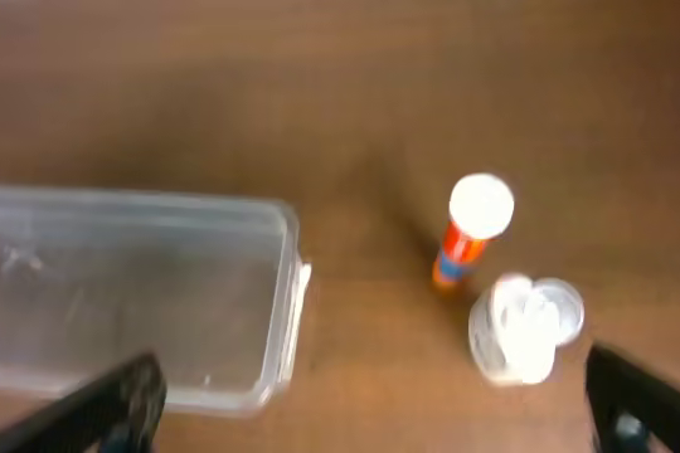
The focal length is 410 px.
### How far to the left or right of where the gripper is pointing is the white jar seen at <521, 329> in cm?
right by 8.9

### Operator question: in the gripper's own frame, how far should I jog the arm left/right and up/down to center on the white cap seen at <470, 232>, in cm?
right by 6.0 / down by 2.4

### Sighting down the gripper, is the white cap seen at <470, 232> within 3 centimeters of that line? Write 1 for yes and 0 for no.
0

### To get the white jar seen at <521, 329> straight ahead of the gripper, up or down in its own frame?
down

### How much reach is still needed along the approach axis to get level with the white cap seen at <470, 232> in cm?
12.8

